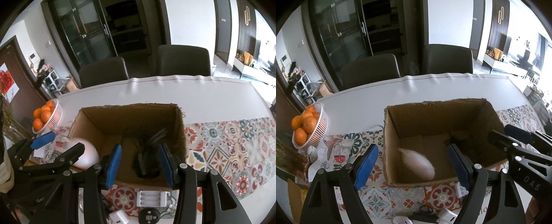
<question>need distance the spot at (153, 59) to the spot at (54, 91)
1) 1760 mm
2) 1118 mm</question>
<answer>1)</answer>
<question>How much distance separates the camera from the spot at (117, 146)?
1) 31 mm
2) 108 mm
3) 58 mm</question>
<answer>2)</answer>
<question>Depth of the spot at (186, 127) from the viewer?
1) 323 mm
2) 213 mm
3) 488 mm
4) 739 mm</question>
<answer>1)</answer>
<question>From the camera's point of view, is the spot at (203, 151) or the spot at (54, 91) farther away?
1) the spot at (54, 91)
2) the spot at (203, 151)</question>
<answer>1)</answer>
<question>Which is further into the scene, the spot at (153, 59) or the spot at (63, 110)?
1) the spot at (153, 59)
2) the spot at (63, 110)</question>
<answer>1)</answer>
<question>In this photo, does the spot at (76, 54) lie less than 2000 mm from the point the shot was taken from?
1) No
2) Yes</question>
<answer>2)</answer>
